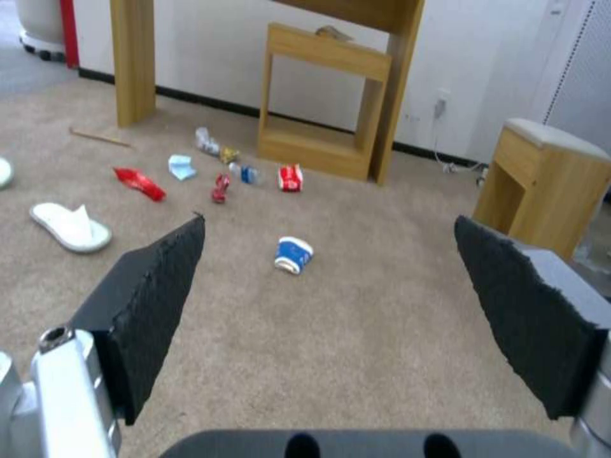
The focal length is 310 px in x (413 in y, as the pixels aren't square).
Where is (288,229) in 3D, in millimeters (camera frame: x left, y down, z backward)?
(59, 3, -1111)

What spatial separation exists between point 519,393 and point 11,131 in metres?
1.909

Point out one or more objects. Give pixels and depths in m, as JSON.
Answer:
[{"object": "blue-white cup", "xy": [293, 254], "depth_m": 0.955}]

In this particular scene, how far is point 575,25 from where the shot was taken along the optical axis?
140.6cm

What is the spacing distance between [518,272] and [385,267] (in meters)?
0.986

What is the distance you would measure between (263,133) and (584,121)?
1.569 m

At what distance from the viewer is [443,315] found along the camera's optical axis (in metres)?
0.922

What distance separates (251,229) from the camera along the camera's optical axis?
3.459 ft

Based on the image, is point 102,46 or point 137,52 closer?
point 137,52

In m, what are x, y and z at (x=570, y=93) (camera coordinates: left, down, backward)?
(-1.270, -0.482, -1.426)

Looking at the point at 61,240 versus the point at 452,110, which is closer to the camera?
the point at 61,240

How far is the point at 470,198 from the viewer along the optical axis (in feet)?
5.781

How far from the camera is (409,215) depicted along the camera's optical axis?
1418 millimetres

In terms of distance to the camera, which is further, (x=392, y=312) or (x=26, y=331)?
(x=392, y=312)

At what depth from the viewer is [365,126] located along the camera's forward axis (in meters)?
1.668

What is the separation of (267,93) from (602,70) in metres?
1.568

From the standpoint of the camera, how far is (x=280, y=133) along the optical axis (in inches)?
63.99

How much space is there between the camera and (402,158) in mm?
2095
